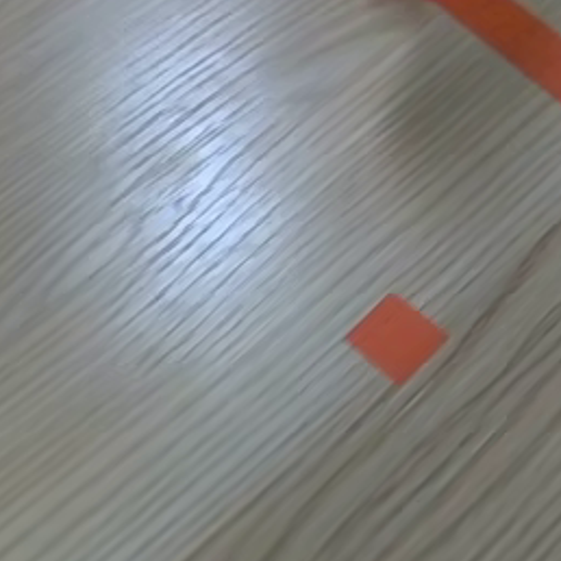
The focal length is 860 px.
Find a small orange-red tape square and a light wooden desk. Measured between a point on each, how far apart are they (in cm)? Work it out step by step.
Small orange-red tape square: pixel (396, 340), depth ≈ 22.9 cm
Light wooden desk: pixel (77, 64), depth ≈ 26.7 cm
Difference in the image plane ≈ 12.5 cm
Depth difference = 26.7 - 22.9 = 3.8 cm
Straight-line distance = √(difference in the image plane² + depth difference²) = √(12.5² + 3.8²) = 13.1 cm
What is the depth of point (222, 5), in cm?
27.3
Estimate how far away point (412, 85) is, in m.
0.259
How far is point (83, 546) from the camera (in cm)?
21.2
